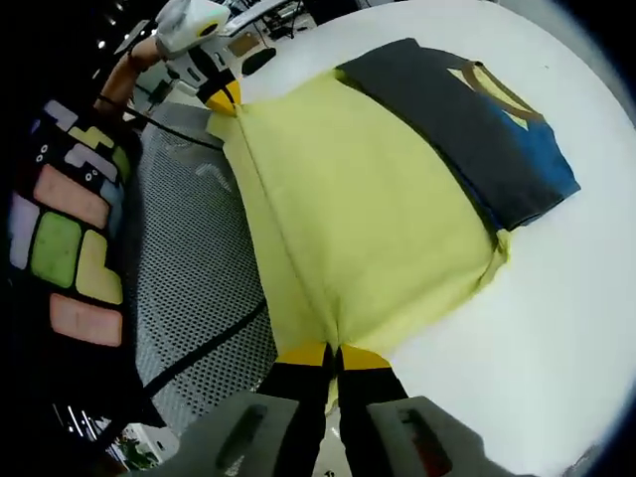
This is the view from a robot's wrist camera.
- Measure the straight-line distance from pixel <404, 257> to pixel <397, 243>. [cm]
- 1.2 centimeters
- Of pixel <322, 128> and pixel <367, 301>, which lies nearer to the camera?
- Pixel <367, 301>
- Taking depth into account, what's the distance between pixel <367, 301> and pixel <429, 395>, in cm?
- 12.5 centimeters
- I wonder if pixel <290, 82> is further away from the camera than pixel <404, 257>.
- Yep
